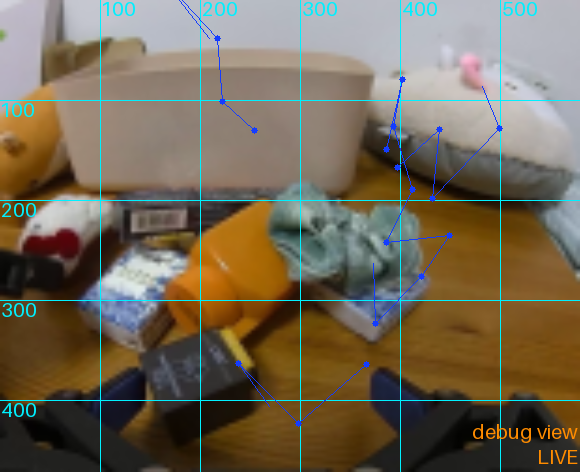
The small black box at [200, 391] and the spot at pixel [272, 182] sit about twenty-one centimetres from each other.
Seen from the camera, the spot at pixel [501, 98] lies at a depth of twenty-nine centimetres.
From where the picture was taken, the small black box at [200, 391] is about twelve centimetres away.
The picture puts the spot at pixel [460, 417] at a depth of seven centimetres.
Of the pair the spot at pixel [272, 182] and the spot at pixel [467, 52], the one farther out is the spot at pixel [467, 52].
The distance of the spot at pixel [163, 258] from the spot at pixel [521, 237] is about thirty-two centimetres.
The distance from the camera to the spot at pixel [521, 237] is thirty-one centimetres.
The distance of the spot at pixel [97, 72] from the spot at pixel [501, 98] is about forty-three centimetres.
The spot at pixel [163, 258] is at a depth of twenty centimetres.
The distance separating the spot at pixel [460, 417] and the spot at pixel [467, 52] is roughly sixty-two centimetres.
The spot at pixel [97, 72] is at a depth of thirty-five centimetres.
